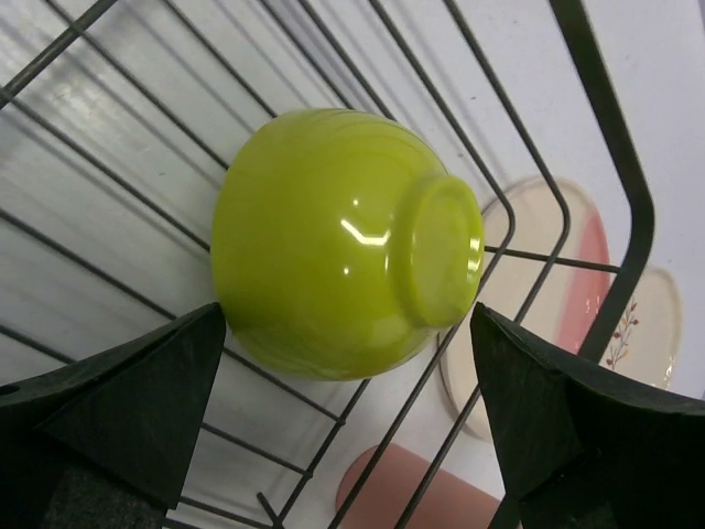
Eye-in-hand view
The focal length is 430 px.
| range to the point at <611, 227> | 40.7cm |
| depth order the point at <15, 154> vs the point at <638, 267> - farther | The point at <638, 267> |
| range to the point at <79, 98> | 16.1cm |
